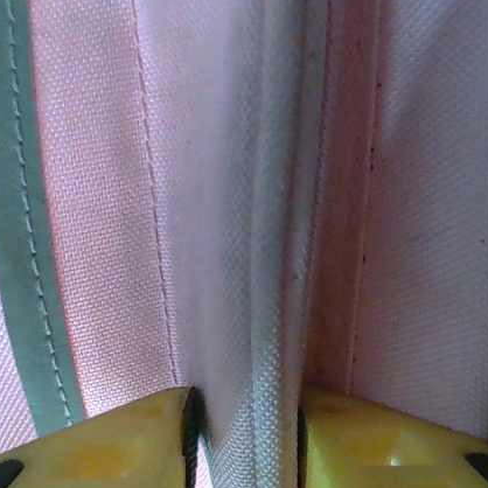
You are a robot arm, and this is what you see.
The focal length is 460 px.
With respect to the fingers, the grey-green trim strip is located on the left.
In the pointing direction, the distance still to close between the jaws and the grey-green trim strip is 22 millimetres.
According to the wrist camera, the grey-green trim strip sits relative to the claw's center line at 40 millimetres up.
